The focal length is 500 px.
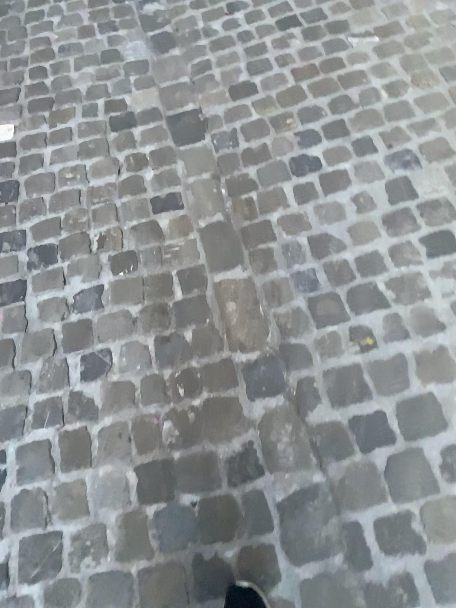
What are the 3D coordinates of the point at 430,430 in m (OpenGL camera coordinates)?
(0.45, -0.29, -1.12)

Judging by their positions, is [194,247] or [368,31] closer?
[194,247]

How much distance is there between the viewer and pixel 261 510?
110cm

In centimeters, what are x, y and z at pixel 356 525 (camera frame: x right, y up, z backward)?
(27, -48, -106)

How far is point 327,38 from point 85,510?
1791 mm

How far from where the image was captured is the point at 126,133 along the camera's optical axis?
179cm

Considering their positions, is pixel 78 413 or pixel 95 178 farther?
pixel 95 178

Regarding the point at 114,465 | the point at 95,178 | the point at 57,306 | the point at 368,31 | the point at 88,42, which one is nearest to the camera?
the point at 114,465

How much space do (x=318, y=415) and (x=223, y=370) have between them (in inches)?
10.3

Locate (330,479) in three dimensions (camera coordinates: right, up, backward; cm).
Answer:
(23, -40, -111)

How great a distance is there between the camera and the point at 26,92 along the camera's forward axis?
198cm

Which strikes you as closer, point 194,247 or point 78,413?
point 78,413

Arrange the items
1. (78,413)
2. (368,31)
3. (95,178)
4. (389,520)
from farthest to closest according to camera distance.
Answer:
(368,31)
(95,178)
(78,413)
(389,520)

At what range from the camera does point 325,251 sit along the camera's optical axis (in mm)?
1411

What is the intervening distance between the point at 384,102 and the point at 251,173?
1.69 ft

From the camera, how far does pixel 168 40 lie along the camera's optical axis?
81.3 inches

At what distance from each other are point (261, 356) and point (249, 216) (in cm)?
46

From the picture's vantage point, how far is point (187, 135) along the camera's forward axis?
1.75 m

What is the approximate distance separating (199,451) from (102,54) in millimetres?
1682

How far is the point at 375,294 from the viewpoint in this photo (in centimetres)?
132

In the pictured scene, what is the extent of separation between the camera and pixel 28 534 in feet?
3.64

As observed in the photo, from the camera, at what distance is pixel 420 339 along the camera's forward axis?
4.06 feet

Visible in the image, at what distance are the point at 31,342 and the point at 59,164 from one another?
69 centimetres
